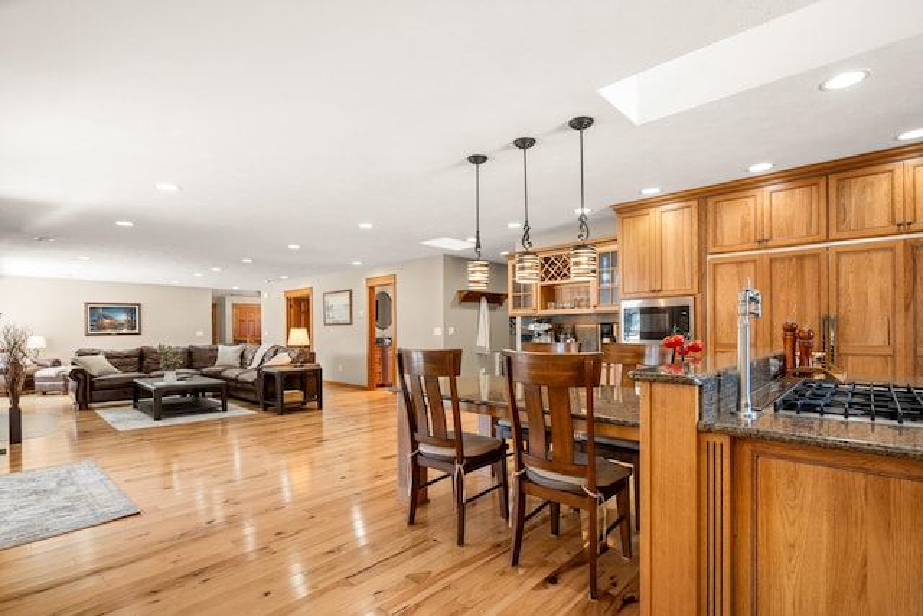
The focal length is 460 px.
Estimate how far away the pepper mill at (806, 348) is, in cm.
252.9
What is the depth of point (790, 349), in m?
2.494
